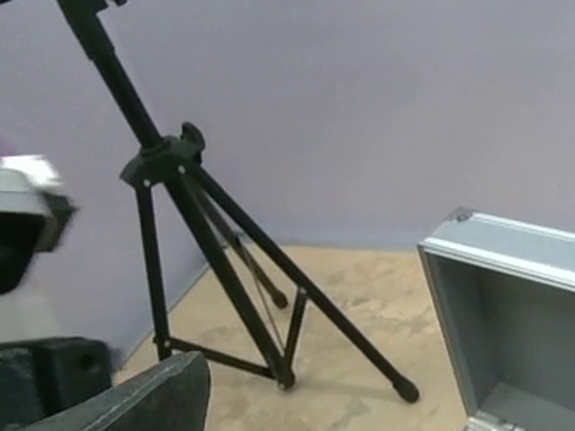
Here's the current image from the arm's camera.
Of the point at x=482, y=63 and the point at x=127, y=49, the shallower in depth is the point at x=482, y=63.
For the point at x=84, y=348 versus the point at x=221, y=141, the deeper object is the point at x=221, y=141.
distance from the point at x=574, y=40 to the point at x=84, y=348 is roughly 0.55 m
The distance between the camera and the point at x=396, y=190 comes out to 0.86 m.
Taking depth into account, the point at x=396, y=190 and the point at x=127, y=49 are 0.41 m apart.
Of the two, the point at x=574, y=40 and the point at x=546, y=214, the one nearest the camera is the point at x=574, y=40.
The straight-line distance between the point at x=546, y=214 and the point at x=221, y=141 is 0.46 m.
